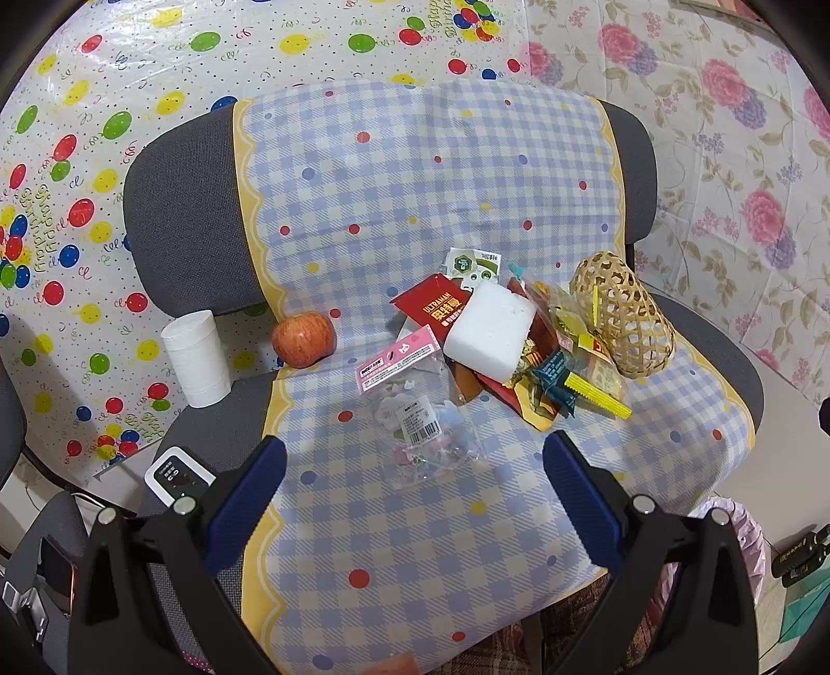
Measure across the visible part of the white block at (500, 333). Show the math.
Real size ≈ 6.6 cm
Edges: (460, 314), (523, 345)
Size in the image = √((523 - 460)² + (345 - 314)²) = 70 px
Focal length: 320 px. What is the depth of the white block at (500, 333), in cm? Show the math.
Distance from the camera = focal length · real size / size in the image = 320 · 6.6 / 70 = 30.2 cm
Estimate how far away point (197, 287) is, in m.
0.33
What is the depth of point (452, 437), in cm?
26.0
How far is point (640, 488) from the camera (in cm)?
20.4
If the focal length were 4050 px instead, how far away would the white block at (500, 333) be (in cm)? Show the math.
Distance from the camera = focal length · real size / size in the image = 4050 · 6.6 / 70 = 381.9 cm
